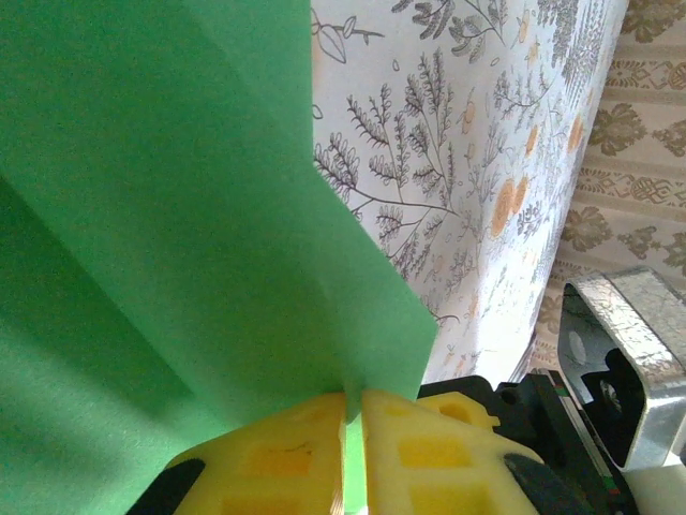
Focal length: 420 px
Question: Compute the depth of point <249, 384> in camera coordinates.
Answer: 3.6 inches

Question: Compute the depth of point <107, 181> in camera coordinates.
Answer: 2.5 inches

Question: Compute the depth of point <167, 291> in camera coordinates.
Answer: 2.9 inches

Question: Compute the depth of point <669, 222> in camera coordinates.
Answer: 21.4 inches

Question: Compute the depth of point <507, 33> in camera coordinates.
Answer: 7.5 inches

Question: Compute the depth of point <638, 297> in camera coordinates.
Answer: 4.4 inches

